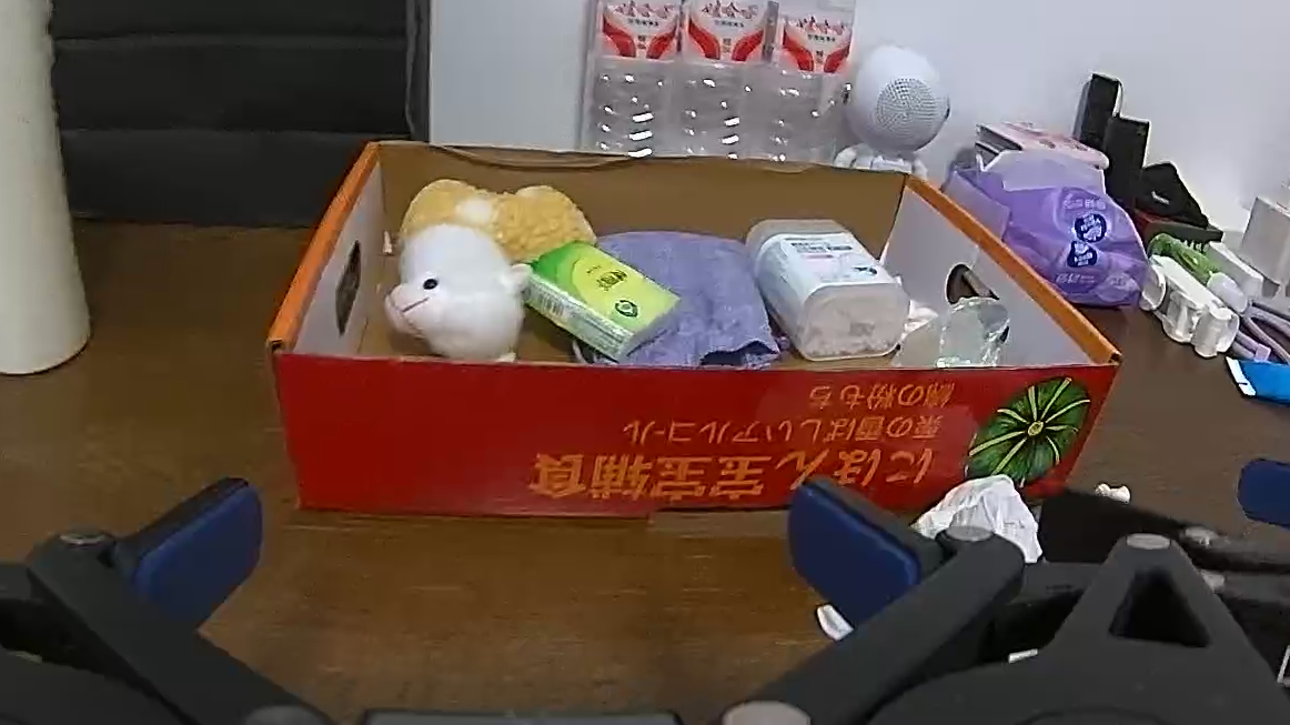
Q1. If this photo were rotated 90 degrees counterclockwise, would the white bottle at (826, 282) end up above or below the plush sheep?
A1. above

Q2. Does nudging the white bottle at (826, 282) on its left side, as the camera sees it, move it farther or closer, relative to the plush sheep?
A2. farther

